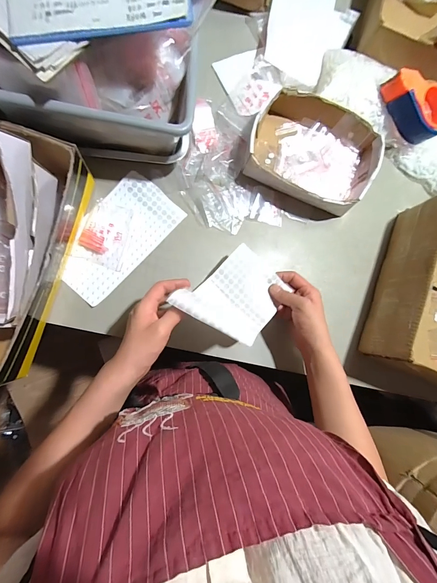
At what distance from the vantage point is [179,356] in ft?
1.744

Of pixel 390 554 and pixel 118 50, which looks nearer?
pixel 390 554

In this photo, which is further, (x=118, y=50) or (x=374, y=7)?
(x=374, y=7)

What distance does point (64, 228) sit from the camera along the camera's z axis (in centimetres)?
41.5

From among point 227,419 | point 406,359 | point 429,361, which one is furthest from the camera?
point 429,361

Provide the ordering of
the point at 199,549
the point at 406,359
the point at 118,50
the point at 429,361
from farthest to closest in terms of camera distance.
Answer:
the point at 429,361 > the point at 406,359 > the point at 118,50 > the point at 199,549

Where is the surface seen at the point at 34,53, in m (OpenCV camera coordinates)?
(-0.213, -0.275, 0.329)

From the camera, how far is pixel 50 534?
0.191m

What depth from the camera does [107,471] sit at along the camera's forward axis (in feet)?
0.738

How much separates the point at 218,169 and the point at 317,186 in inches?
7.57

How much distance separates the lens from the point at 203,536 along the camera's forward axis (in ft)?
0.561

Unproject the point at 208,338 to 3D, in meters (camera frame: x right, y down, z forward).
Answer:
(-0.017, 0.083, 0.506)

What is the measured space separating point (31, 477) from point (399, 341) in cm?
52.7

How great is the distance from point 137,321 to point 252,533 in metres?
0.258

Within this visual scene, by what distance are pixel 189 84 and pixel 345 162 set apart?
0.341 metres

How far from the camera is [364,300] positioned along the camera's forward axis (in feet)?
1.848

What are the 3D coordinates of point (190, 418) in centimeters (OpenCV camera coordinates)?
(-2.6, 12.0, 26.8)

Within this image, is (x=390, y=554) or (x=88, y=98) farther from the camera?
(x=88, y=98)

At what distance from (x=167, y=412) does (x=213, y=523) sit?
0.402 ft

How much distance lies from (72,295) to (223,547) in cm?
42.5

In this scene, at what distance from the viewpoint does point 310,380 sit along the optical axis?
0.456 m

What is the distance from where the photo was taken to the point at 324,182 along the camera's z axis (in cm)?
55.2

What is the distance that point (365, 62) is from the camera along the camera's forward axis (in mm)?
551
